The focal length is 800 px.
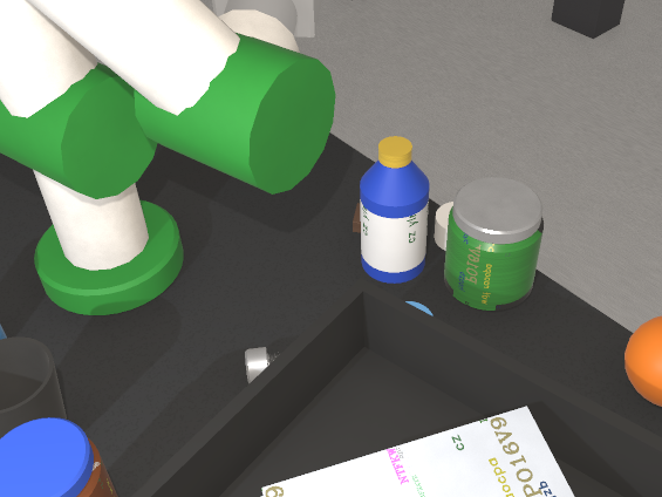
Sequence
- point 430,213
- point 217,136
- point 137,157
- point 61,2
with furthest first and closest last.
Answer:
point 430,213
point 137,157
point 217,136
point 61,2

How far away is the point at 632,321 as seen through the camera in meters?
1.707

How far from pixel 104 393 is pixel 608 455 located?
0.417 m

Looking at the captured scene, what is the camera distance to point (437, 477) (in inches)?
21.48

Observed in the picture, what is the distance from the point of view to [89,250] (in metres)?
0.744

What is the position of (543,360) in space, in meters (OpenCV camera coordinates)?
(0.187, 0.099, 0.704)

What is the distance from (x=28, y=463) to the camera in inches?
19.87

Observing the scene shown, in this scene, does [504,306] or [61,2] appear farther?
[504,306]

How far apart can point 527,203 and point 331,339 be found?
214 mm

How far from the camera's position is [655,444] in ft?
1.813

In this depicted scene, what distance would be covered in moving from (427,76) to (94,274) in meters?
1.860

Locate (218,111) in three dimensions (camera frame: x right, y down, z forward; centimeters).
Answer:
(-8.1, -9.8, 57.5)

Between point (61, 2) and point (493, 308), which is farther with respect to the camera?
point (493, 308)

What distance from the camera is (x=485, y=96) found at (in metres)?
2.363

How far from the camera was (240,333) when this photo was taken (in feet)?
2.435

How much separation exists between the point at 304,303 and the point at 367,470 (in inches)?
9.85

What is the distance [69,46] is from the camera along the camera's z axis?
61.5 cm
